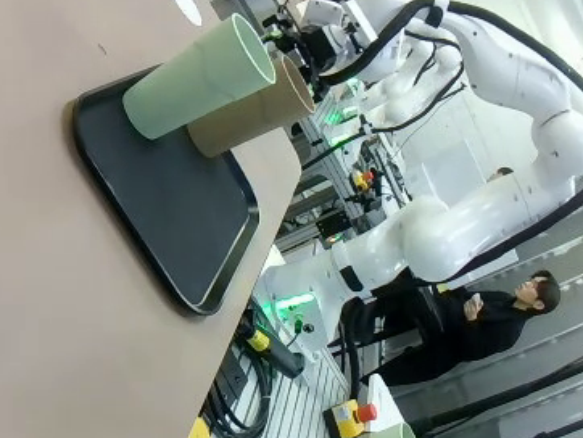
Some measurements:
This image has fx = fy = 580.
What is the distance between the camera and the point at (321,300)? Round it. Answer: ~113 cm
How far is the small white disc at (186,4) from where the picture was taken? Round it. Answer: ~102 cm
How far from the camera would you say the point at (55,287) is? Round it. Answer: ~41 cm
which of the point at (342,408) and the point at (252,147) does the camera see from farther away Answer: the point at (342,408)
